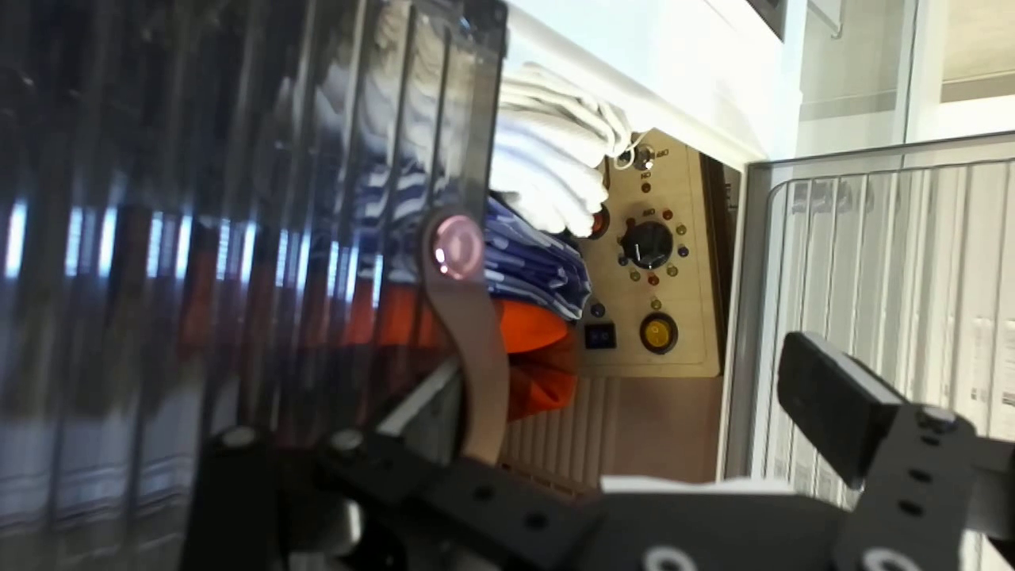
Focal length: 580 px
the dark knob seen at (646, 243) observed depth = 337 mm.
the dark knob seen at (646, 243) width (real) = 29 mm.
